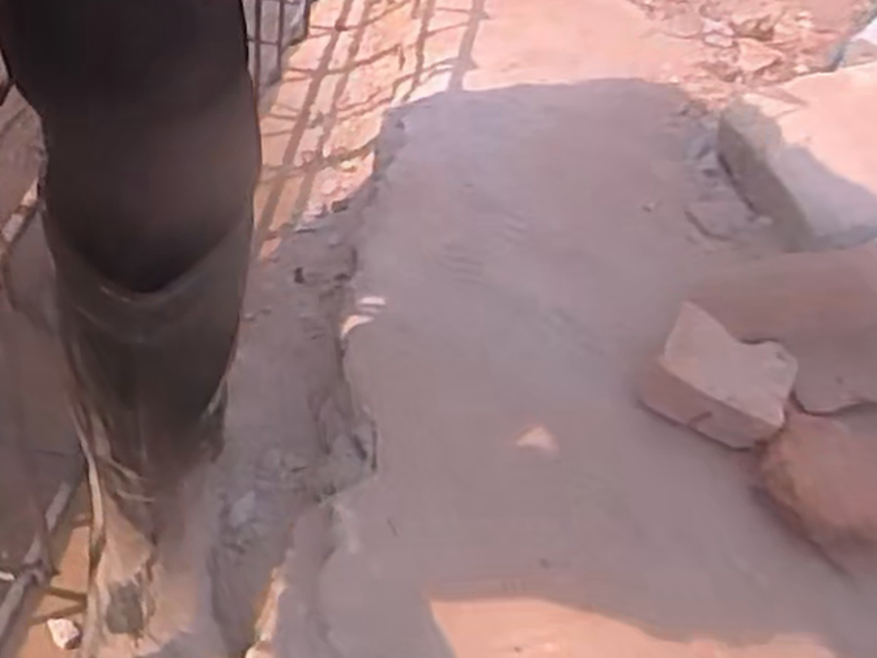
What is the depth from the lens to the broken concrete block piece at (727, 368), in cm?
73.9
